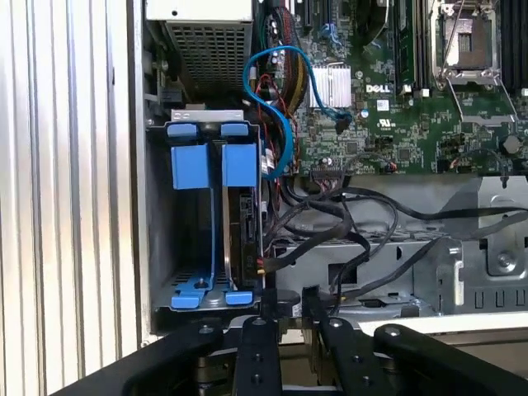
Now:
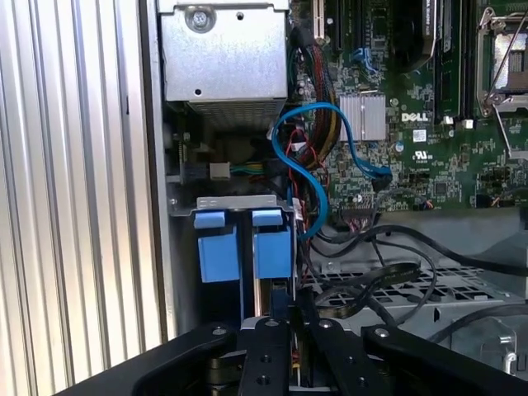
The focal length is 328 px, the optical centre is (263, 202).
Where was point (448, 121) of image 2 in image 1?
[407, 89]
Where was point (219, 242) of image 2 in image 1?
[190, 151]
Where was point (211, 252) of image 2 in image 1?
[183, 160]
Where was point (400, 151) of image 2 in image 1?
[365, 117]
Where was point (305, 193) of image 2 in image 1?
[276, 141]
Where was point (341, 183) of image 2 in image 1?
[311, 147]
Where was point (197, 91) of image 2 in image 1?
[174, 13]
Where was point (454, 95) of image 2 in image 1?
[411, 65]
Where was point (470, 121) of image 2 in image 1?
[426, 90]
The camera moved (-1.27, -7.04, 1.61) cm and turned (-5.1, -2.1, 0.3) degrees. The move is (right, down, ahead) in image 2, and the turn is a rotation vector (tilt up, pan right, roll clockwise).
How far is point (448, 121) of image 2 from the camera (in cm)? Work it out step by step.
Match in image 1: (407, 89)
Lens distortion: small
With the camera's turn undone = (407, 89) rotated by (5.1, 2.1, -0.3) degrees = (426, 52)
Disparity in y = 52 - 121 = -69 px
Pixels from centre = 52 - 202 = -150 px
Depth = (focal length * move down - pixels from centre * move ahead) / disparity = (328 * (-7.04) - (-150) * 1.61) / (-69) = (-2309.12 - (-241.5)) / (-69) = -2067.62 / (-69) = 30.0 cm
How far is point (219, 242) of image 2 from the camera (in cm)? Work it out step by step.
Match in image 1: (190, 151)
Lens distortion: small
With the camera's turn undone = (190, 151) rotated by (5.1, 2.1, -0.3) degrees = (201, 121)
Disparity in y = 121 - 242 = -121 px
Pixels from centre = 121 - 202 = -81 px
Depth = (focal length * move down - pixels from centre * move ahead) / disparity = (328 * (-7.04) - (-81) * 1.61) / (-121) = (-2309.12 - (-130.41)) / (-121) = -2178.71 / (-121) = 18.0 cm
